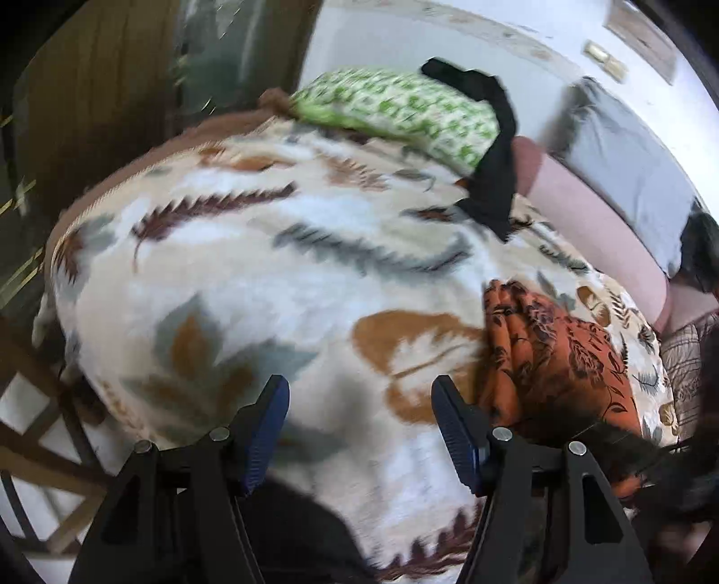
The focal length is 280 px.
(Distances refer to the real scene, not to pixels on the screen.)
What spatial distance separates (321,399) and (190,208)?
24.7cm

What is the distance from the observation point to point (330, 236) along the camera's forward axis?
284mm

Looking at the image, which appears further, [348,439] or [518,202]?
[518,202]

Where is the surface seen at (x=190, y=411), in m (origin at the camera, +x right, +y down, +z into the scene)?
(-0.112, 0.068, 0.151)

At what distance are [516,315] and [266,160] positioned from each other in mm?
398

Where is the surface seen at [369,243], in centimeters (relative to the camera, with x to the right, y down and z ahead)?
(1.2, -7.3, 29.9)

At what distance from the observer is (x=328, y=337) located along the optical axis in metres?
0.20

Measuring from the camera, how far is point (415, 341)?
0.748 ft

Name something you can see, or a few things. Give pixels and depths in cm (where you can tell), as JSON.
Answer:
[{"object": "leaf-patterned blanket", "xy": [252, 288], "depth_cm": 21.2}, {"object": "grey pillow", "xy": [629, 166]}, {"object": "black cloth", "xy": [494, 148], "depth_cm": 45.2}, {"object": "garment", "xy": [553, 355]}, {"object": "pink bolster", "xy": [598, 225]}, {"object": "wooden door", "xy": [99, 90]}]

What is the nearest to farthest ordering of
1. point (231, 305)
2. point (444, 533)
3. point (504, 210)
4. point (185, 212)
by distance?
point (444, 533), point (231, 305), point (185, 212), point (504, 210)

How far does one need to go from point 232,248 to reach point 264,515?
218 millimetres

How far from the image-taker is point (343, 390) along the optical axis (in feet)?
0.60

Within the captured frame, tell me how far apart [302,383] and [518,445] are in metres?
0.14

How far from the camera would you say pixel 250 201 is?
0.29 metres

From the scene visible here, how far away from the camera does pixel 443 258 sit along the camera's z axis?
1.012ft

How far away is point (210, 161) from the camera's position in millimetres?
322

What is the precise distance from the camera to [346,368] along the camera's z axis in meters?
0.19

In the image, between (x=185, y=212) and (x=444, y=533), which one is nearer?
(x=444, y=533)
